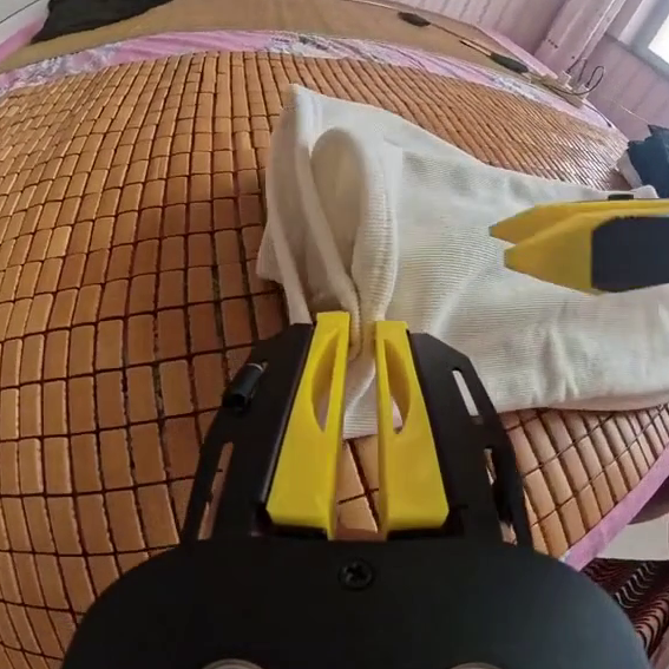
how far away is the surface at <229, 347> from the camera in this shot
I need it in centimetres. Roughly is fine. around 24cm
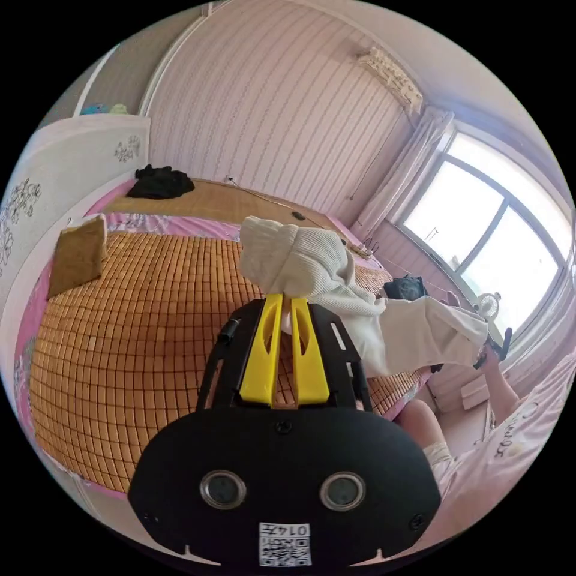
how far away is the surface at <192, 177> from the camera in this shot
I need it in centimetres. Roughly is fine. around 128cm
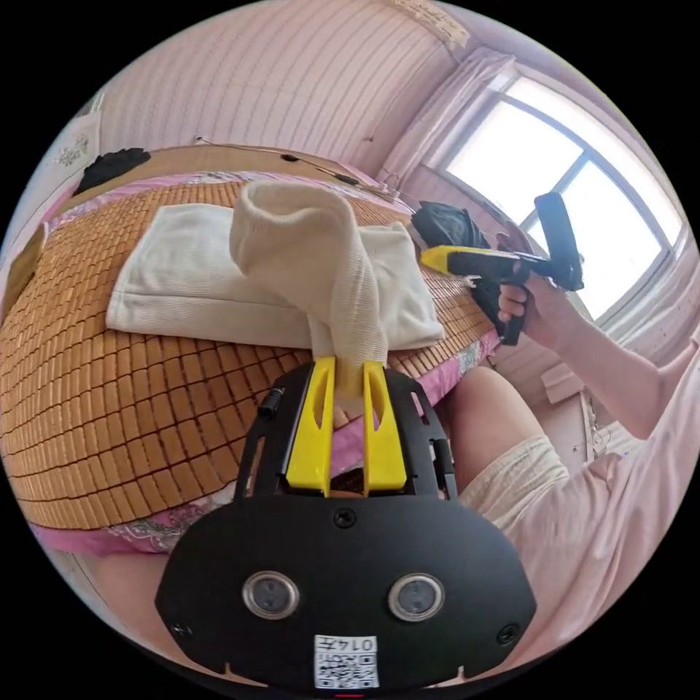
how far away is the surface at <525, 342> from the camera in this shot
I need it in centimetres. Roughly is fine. around 139cm
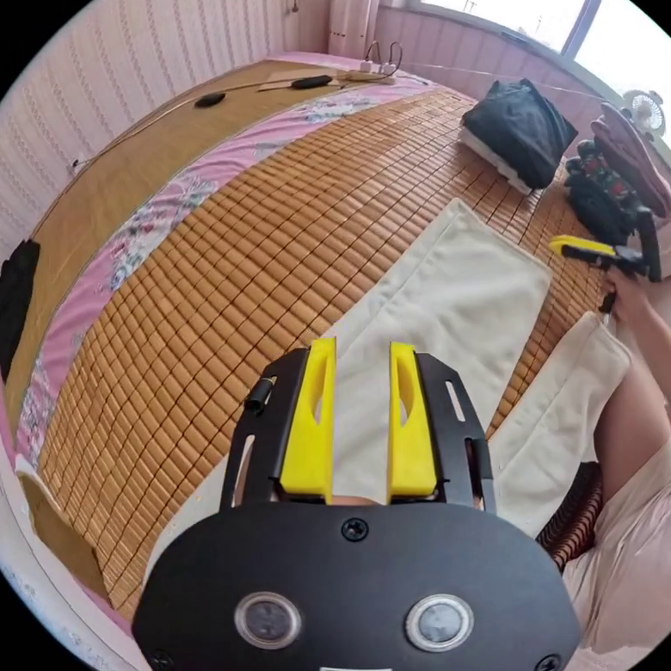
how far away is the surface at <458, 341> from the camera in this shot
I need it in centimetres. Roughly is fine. around 33cm
